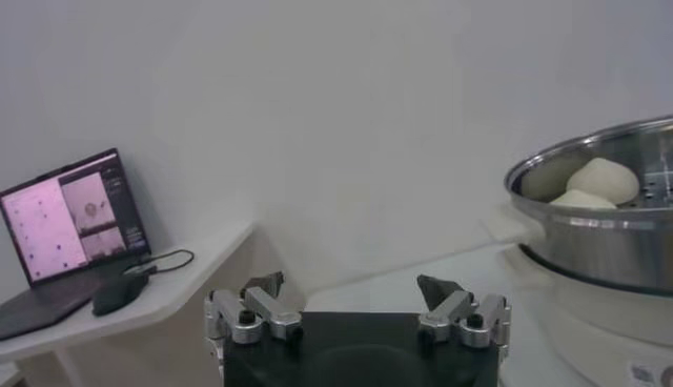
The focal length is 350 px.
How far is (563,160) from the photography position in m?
0.461

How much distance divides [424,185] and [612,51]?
0.407 m

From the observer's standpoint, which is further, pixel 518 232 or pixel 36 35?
pixel 36 35

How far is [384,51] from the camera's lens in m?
0.658

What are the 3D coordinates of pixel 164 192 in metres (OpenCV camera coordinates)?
(-0.395, -0.004, 0.784)

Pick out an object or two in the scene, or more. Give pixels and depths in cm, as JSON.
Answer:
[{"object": "steamer basket", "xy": [605, 211], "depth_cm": 27.1}, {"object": "laptop", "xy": [73, 217], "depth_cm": 77.6}]

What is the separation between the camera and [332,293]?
0.761m

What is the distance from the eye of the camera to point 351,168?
28.42 inches

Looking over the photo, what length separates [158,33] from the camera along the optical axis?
27.40 inches

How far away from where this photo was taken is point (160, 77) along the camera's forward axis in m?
0.719

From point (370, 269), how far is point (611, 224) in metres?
0.541

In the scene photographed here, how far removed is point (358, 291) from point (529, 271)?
0.414m

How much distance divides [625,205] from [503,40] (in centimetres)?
37.0

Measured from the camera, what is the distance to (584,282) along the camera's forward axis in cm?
30.7

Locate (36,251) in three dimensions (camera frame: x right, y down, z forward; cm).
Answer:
(-71.2, 13.4, 80.6)

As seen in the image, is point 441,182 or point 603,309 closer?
point 603,309

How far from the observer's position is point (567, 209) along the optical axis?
11.75 inches

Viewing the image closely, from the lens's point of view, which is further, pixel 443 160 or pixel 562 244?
pixel 443 160
